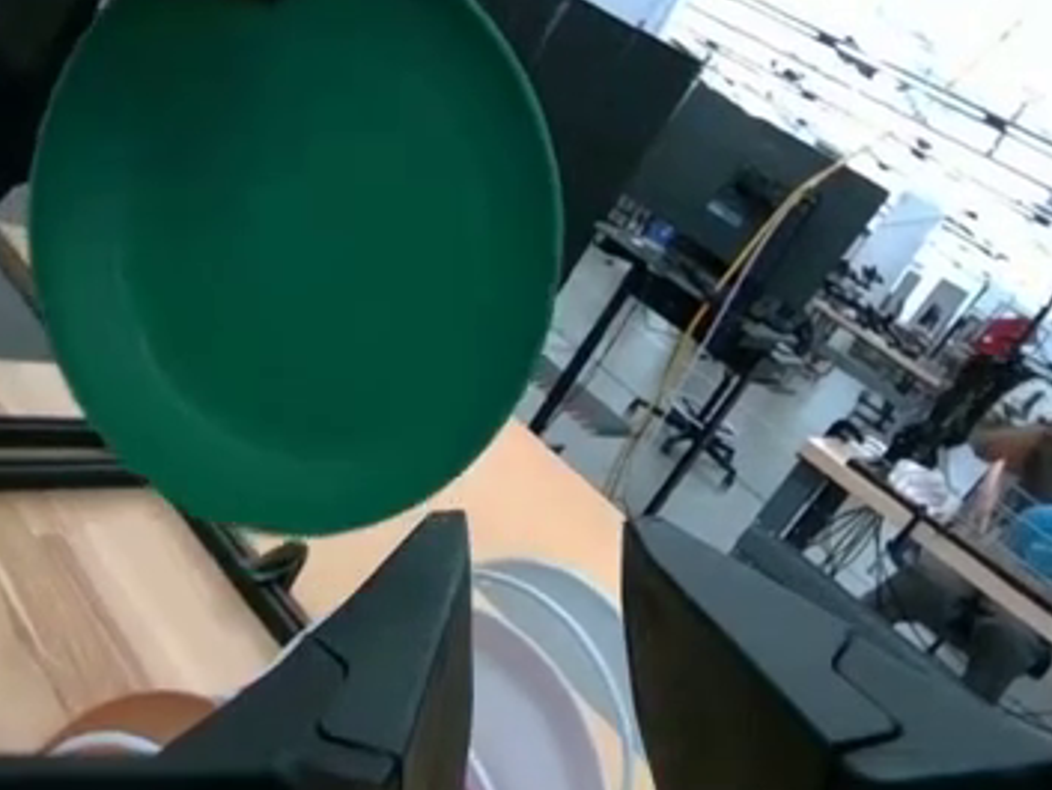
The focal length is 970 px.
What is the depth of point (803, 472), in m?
2.628
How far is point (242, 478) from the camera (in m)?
0.435
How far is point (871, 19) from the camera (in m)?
4.913
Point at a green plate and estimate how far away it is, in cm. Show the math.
Pixel: (302, 201)
Edges: (31, 226), (558, 226)
Size in pixels = 558 − 31 = 527 px
Actual size ≈ 22.8 cm
Depth = focal length × actual size ÷ size in pixels = 970 × 22.8 ÷ 527 = 42.0 cm
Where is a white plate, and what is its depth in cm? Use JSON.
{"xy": [531, 743], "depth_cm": 51.6}
